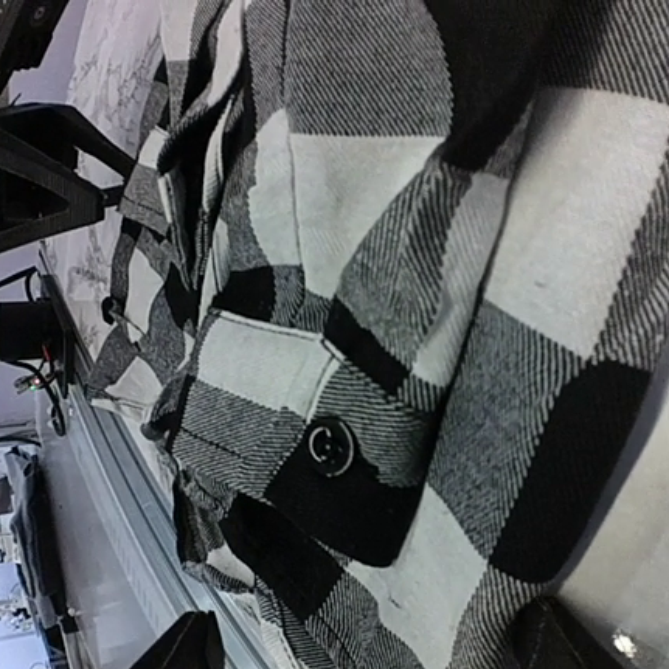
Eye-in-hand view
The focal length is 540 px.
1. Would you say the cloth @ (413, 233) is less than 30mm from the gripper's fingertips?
no
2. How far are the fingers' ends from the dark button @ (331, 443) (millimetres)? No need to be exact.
40
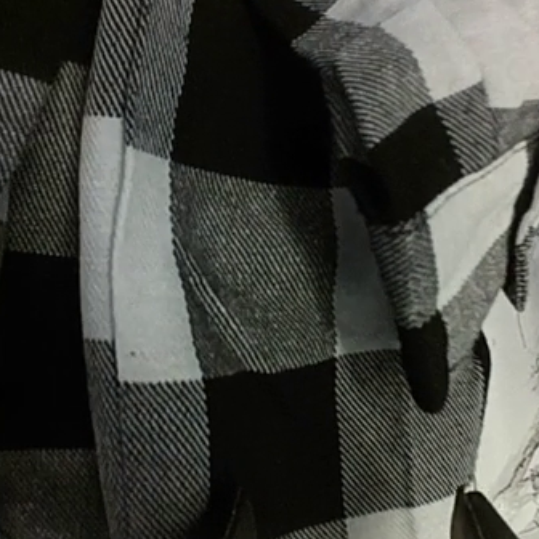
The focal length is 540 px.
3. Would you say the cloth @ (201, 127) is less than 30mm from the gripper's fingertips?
no
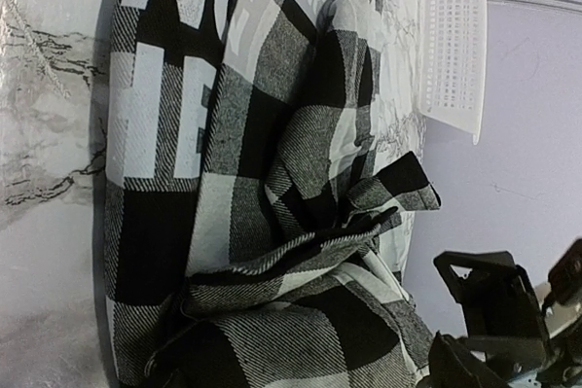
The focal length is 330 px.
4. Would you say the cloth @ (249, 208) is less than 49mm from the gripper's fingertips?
no
